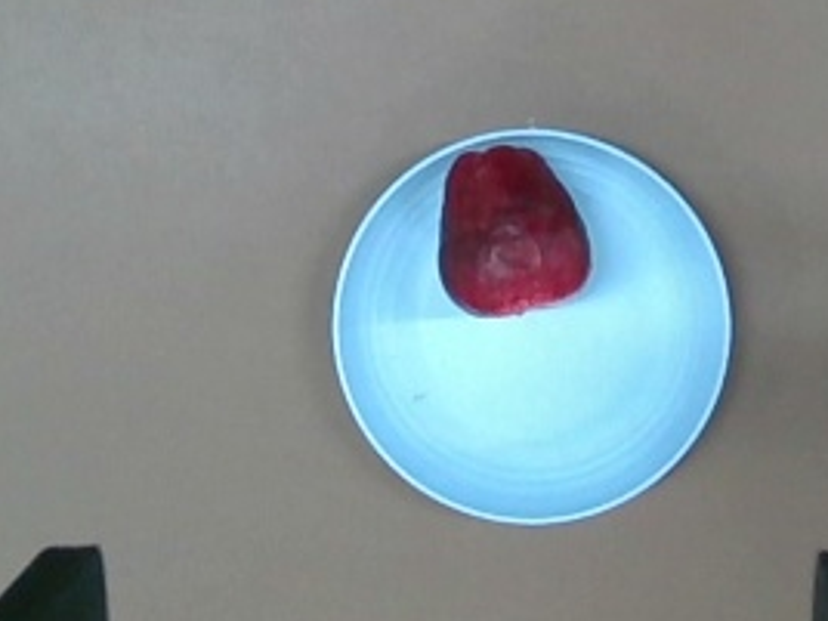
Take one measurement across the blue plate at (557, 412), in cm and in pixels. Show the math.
Physical size ≈ 19.9 cm
Opposite edges: (335, 327), (730, 327)
Size in pixels = 730 - 335 = 395 px
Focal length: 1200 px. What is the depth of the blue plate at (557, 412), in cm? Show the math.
Distance = focal length * physical size / size in pixels = 1200 * 19.9 / 395 = 60.5 cm
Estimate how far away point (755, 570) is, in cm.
62.8
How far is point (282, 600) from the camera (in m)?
0.63
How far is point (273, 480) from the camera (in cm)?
62.7
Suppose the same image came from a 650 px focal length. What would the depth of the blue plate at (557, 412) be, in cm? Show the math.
Distance = focal length * physical size / size in pixels = 650 * 19.9 / 395 = 32.7 cm
